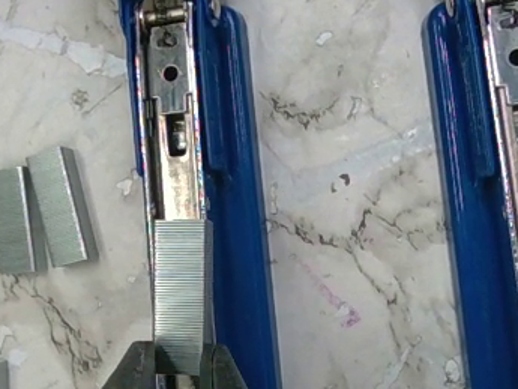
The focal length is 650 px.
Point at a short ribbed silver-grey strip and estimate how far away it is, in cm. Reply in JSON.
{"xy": [180, 236], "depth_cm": 14.7}
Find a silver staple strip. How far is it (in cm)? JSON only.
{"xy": [53, 165], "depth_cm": 19.7}
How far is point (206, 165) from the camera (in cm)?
17.0
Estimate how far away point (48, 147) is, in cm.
20.4
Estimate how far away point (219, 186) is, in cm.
17.7
